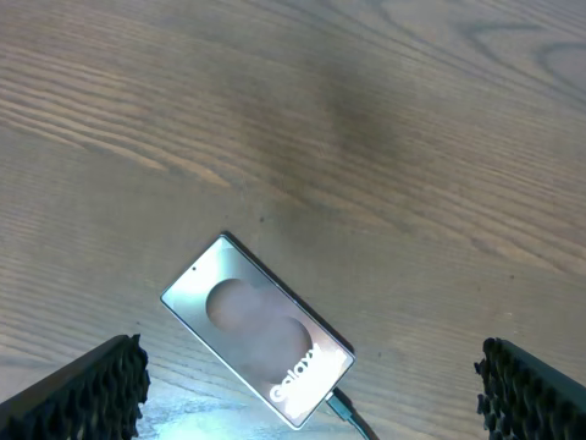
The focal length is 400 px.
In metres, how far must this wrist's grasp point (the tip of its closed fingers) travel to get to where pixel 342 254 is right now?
0.280

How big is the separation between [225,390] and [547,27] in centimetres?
53.1

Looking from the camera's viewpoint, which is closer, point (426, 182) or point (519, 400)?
point (519, 400)

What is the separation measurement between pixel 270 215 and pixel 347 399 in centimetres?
17.7

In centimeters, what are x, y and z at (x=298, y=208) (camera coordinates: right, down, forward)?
(0.6, -1.1, 37.8)

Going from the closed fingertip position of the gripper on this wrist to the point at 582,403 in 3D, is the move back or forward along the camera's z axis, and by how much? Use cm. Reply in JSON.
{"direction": "back", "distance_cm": 3.5}

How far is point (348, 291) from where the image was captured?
1.196 feet

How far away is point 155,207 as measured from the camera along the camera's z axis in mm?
368

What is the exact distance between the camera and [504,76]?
429mm

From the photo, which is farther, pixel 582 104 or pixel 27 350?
pixel 582 104

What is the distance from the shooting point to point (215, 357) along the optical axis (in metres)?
0.344

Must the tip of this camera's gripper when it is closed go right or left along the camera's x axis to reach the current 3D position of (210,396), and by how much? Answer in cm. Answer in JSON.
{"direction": "left", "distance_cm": 7.5}

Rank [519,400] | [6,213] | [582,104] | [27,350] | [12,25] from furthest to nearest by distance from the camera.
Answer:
[582,104] → [12,25] → [6,213] → [27,350] → [519,400]

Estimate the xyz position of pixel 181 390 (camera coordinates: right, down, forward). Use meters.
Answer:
(-0.093, 0.142, 0.337)

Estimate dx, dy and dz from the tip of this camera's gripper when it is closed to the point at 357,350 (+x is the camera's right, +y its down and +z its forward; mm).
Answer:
(52, 83, 259)

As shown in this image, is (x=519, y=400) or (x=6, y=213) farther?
(x=6, y=213)

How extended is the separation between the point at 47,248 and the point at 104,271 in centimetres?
5.2

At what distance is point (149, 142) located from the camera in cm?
38.1

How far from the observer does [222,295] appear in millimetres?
352

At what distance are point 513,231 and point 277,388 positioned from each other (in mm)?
277

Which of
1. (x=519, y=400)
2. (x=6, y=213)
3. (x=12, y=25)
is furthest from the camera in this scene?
(x=12, y=25)

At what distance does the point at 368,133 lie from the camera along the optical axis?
40.0cm

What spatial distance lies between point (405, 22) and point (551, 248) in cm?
29.0

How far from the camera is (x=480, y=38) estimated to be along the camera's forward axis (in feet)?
1.433

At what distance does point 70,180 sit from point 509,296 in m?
0.427

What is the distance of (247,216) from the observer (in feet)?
1.223

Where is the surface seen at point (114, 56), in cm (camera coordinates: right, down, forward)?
(-17.3, -15.8, 39.7)
